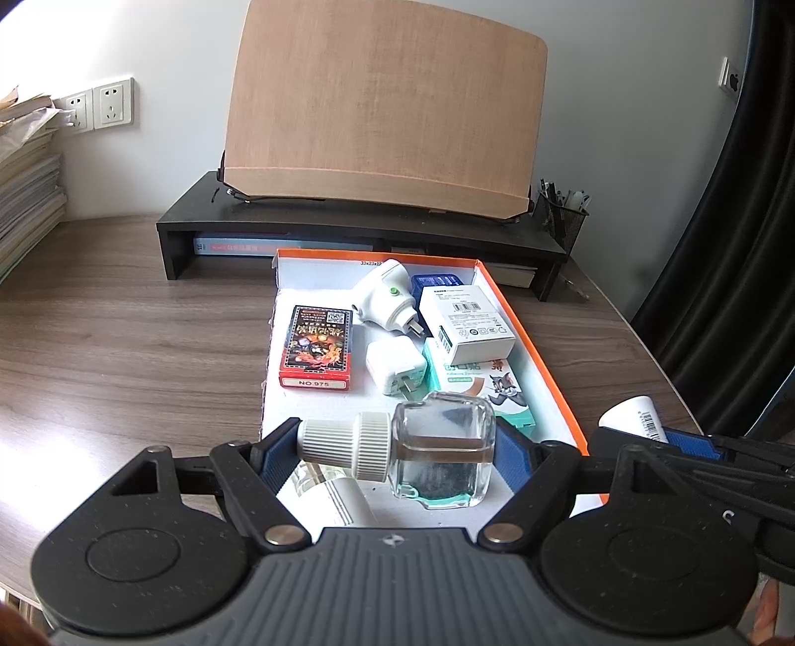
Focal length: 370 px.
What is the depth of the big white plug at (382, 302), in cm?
35.1
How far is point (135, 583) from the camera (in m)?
0.04
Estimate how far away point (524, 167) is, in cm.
42.7
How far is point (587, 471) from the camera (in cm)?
8.9
